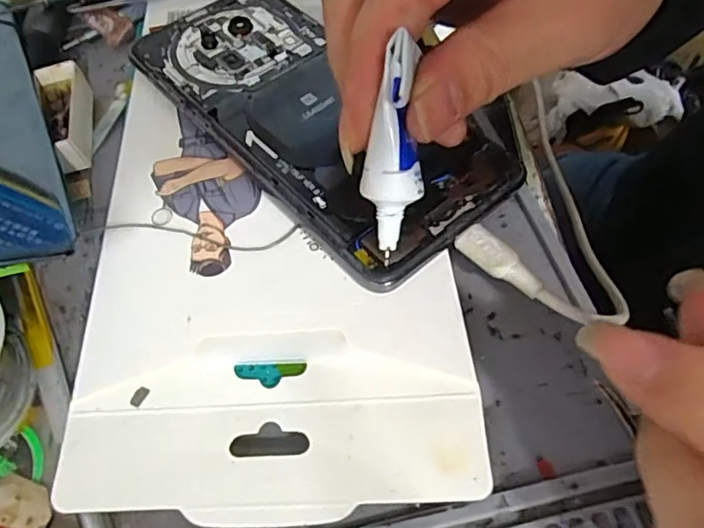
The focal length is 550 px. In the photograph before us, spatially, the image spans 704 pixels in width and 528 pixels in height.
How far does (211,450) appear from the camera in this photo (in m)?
0.152

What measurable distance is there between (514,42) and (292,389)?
116 mm

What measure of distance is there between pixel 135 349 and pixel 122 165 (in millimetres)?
82

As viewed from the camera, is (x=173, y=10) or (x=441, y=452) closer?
(x=441, y=452)

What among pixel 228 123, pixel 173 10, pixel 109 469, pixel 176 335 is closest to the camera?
pixel 109 469

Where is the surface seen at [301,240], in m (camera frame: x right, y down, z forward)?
(-0.018, -0.008, 0.190)

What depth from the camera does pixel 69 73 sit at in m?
0.222

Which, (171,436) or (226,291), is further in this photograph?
(226,291)

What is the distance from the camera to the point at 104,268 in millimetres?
182

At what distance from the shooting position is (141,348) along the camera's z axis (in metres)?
0.168

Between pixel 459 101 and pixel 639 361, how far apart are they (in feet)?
0.251

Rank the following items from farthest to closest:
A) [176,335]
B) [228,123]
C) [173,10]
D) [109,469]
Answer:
[173,10] → [228,123] → [176,335] → [109,469]

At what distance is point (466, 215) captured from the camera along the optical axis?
7.42 inches

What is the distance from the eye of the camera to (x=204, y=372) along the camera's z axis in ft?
0.546

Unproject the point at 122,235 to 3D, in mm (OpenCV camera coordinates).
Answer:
(-82, -10, 188)

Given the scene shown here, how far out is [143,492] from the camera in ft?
0.471

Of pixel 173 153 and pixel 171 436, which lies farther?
pixel 173 153

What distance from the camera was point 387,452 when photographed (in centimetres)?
15.5

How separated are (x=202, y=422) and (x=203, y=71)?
0.142 m

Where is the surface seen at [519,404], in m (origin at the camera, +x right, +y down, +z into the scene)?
(0.049, 0.042, 0.173)

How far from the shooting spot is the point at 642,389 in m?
0.123

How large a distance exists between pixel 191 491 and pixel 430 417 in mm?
68

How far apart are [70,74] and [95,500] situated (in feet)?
0.568
